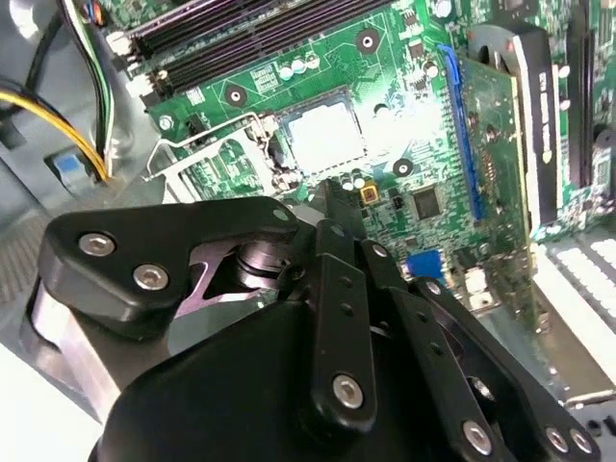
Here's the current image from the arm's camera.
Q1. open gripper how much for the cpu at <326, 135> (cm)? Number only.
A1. 3.9

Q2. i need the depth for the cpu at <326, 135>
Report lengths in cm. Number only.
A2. 21.5

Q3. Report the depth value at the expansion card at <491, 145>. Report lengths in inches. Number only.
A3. 7.0

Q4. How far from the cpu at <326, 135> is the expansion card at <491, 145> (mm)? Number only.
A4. 85

